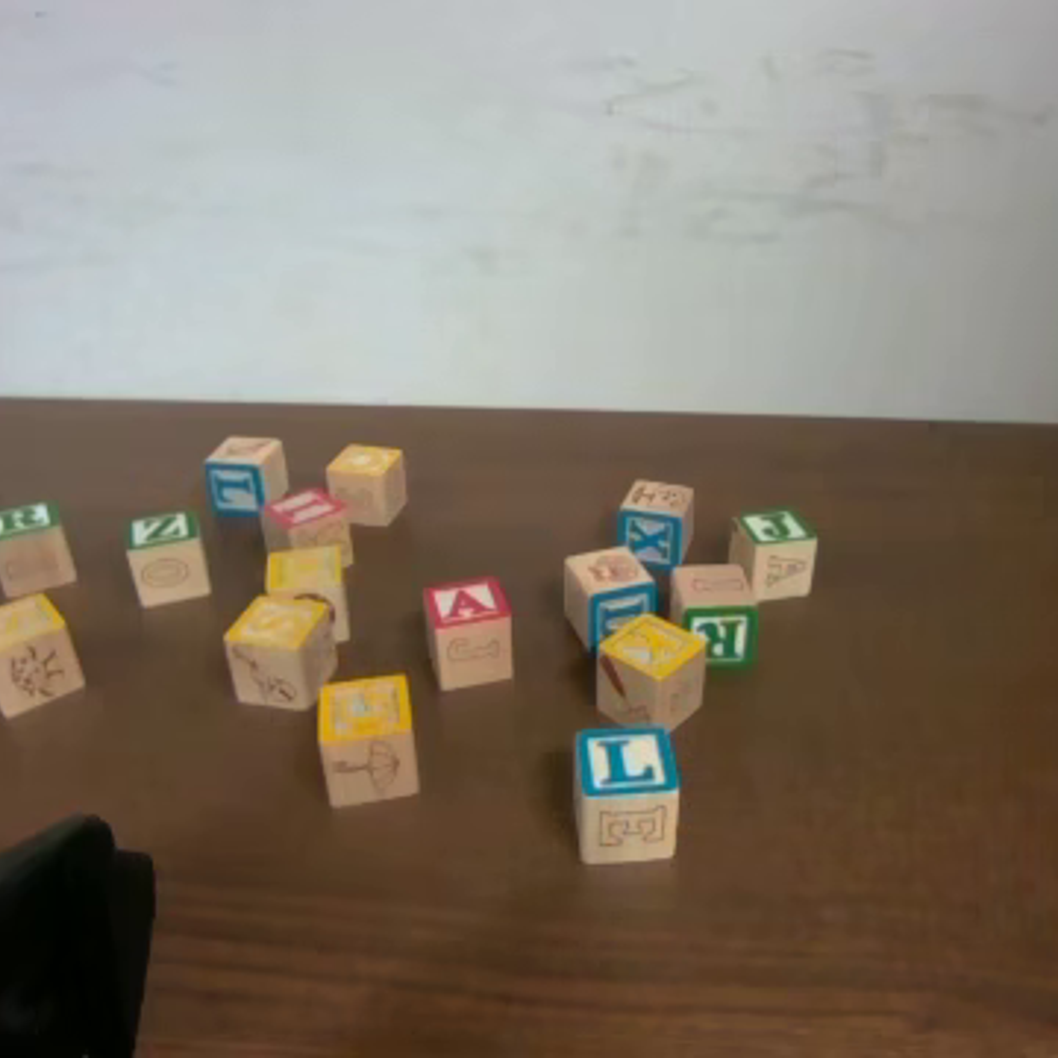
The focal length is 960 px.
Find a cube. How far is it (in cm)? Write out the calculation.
Pixel: (468, 624)
Opposite edges: (462, 583), (479, 682)
Apparent size = √((479 − 462)² + (682 − 583)²) = 100 px
Actual size ≈ 4.0 cm
Distance = focal length × actual size ÷ apparent size = 960 × 4.0 ÷ 100 = 38.4 cm
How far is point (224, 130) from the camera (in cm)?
55.0
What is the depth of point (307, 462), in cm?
55.7
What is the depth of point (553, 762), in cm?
34.5
